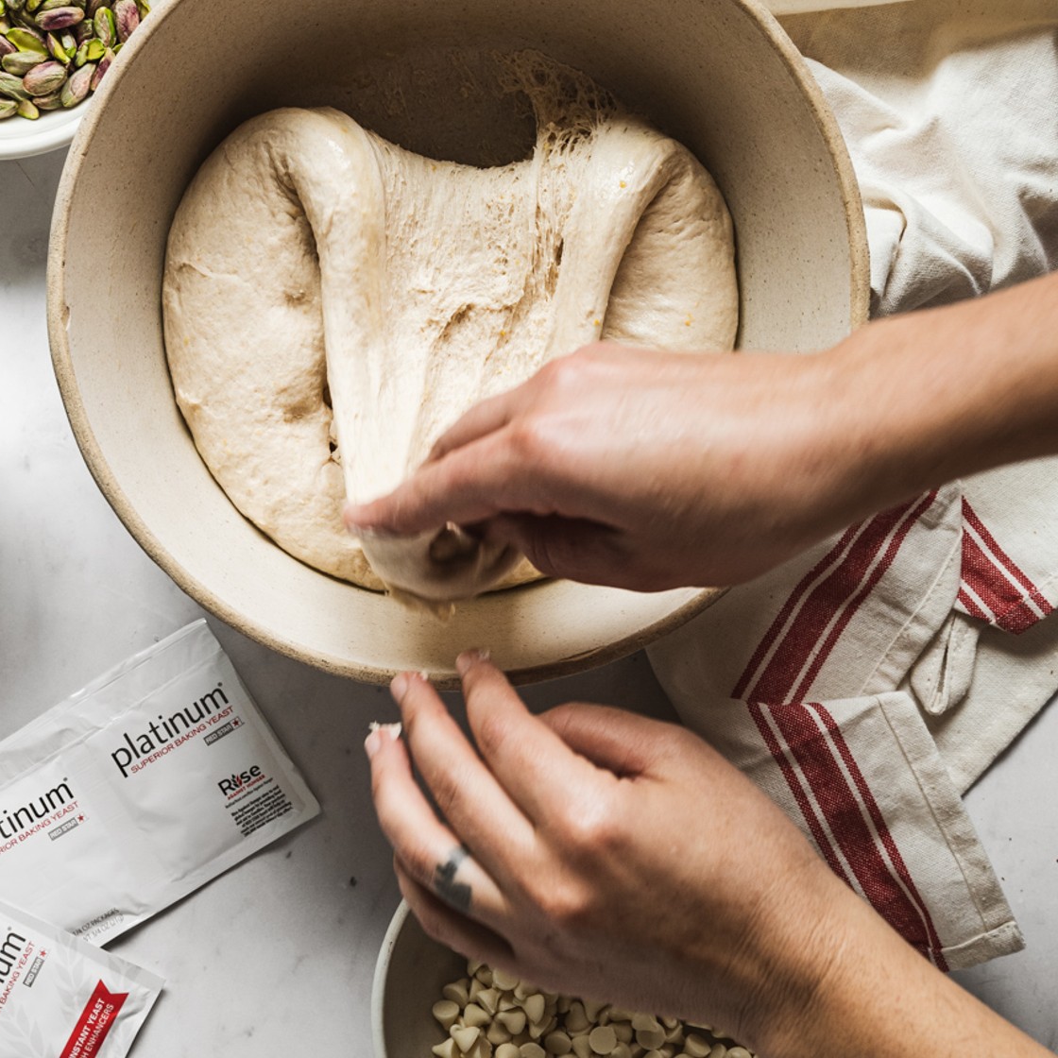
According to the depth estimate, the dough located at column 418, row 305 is 55.0 cm from the camera.
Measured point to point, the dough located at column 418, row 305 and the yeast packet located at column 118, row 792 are 22.3 cm apart.
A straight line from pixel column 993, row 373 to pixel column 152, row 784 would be 35.7 cm long.
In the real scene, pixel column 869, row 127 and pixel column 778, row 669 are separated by 19.9 cm, point to point.
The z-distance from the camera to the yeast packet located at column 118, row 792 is 63.0 cm.
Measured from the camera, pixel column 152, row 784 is 62.9 cm away.
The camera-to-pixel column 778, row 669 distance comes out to 59.8 cm.
